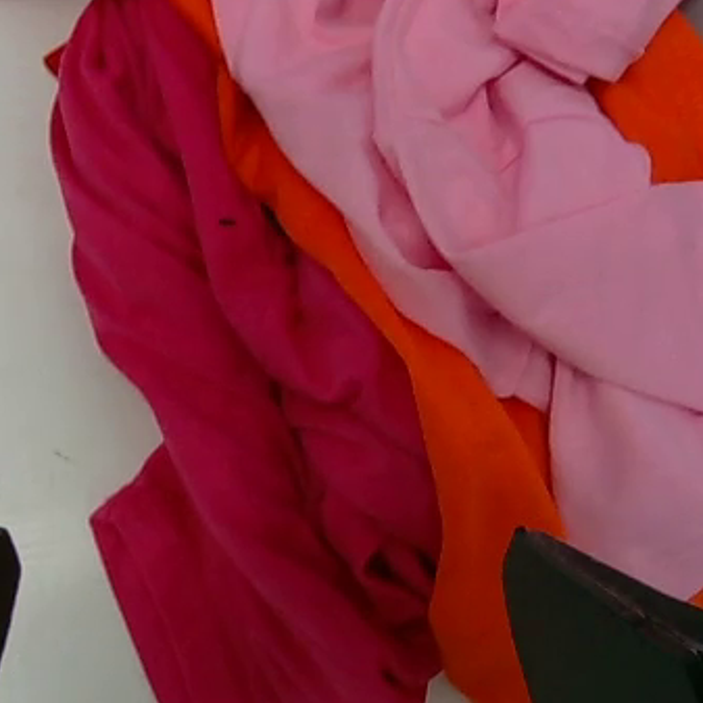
If you stood where the camera is, facing the same way, which way, left or right, would you turn your head to look straight at the orange t-shirt at column 670, row 103?
right
If the gripper is at the image centre, which way, left or right, must it move in the image to get away from the orange t-shirt at column 670, row 103?
left
